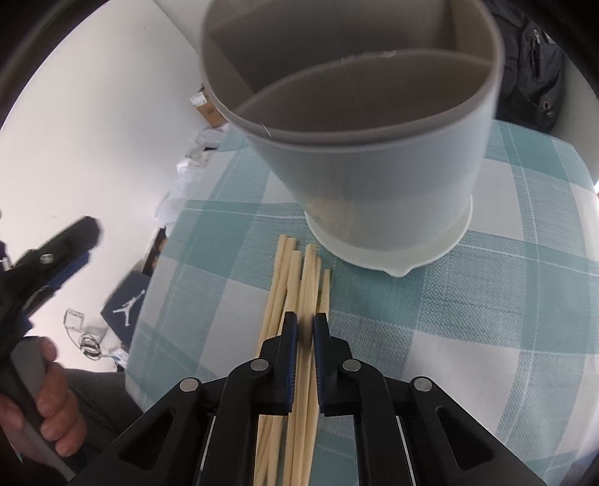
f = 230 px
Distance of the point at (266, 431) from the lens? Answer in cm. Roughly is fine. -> 11 cm
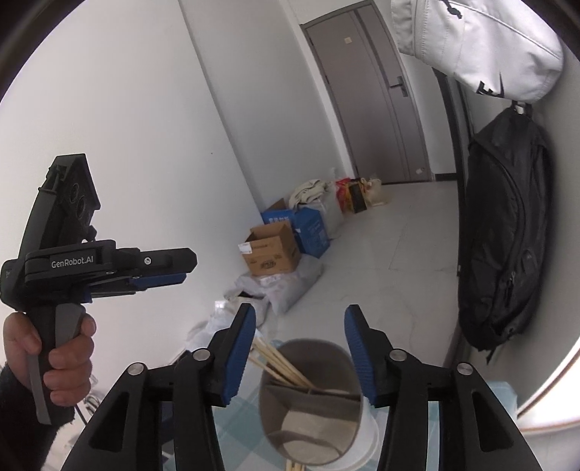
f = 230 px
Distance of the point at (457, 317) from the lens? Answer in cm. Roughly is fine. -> 70 cm
